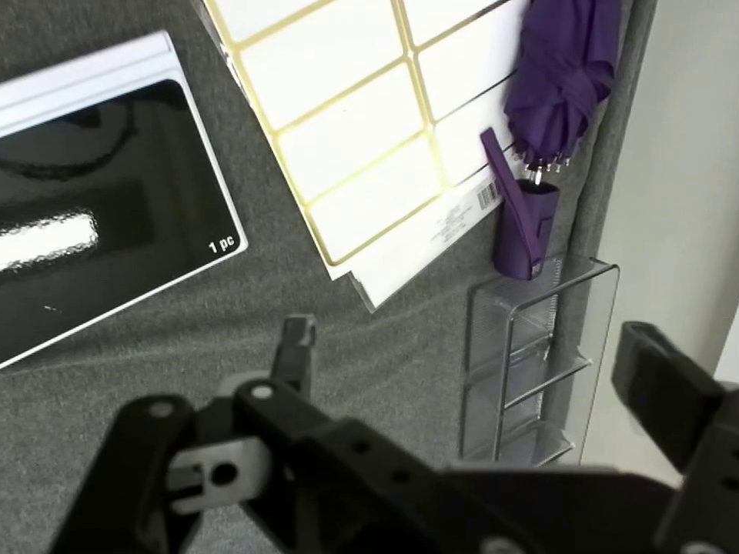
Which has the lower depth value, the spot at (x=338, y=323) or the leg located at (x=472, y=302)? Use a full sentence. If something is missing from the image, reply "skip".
skip
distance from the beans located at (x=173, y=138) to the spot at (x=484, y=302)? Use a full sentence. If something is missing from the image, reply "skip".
skip
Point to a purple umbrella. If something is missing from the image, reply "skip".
(x=558, y=88)
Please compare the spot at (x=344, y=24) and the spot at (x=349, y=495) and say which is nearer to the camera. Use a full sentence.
Of the two, the spot at (x=344, y=24) and the spot at (x=349, y=495), the one nearest the camera is the spot at (x=349, y=495).
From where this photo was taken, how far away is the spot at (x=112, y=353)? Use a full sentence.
Relative to the camera, the spot at (x=112, y=353) sits at a depth of 33.1 centimeters.
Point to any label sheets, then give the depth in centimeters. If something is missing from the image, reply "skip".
(x=347, y=108), 34.5 centimeters
